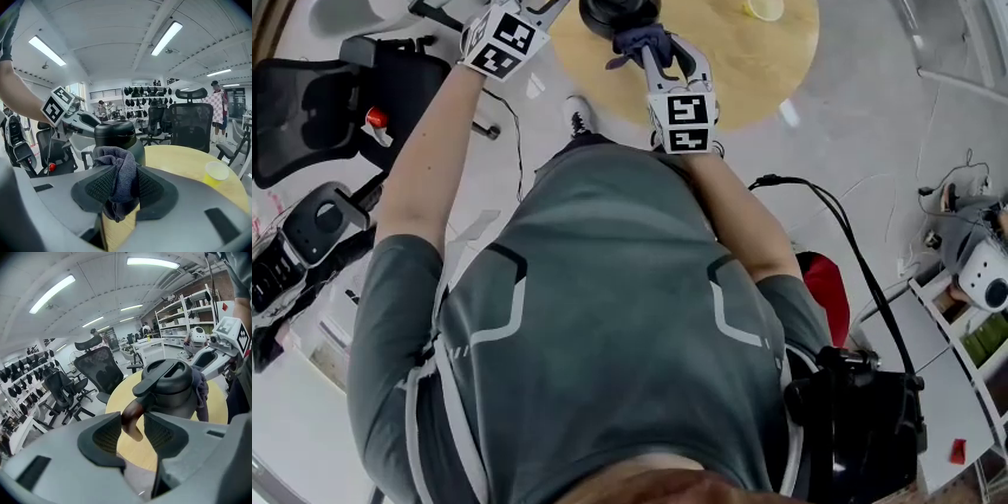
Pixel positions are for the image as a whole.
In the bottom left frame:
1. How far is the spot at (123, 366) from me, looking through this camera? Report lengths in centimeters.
Close to 305.6 centimeters.
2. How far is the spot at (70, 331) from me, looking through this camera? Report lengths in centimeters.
Close to 386.9 centimeters.
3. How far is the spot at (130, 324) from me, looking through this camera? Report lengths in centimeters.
Close to 495.6 centimeters.
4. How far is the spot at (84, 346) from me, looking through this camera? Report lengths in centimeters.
Close to 77.2 centimeters.
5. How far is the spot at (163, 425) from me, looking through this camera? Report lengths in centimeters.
Close to 6.0 centimeters.
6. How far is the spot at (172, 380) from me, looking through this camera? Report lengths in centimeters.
Close to 8.7 centimeters.
